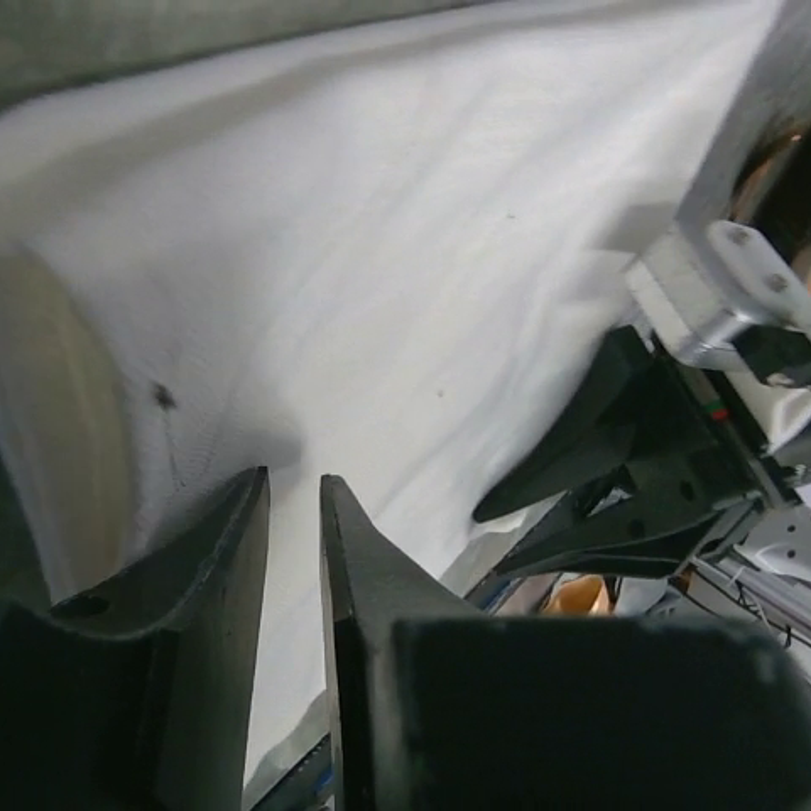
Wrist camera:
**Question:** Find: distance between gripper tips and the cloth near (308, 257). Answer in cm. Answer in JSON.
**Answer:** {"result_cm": 5.3}

